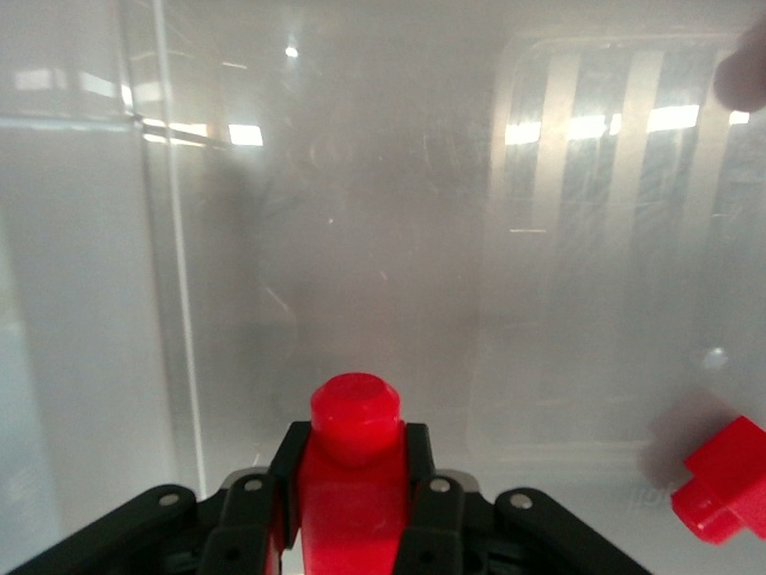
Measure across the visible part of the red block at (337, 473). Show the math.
Real span: about 3.0 cm
Edge pixels: (298, 473), (407, 473)
Apparent span = 407 - 298 = 109 px
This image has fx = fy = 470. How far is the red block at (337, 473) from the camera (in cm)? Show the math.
Distance from the camera = focal length * real span / apparent span = 470 * 3.0 / 109 = 12.9 cm
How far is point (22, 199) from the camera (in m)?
0.188
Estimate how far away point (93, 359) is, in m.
0.209
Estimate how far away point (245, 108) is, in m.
0.179
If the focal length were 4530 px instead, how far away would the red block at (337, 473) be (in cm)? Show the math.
Distance from the camera = focal length * real span / apparent span = 4530 * 3.0 / 109 = 124.7 cm
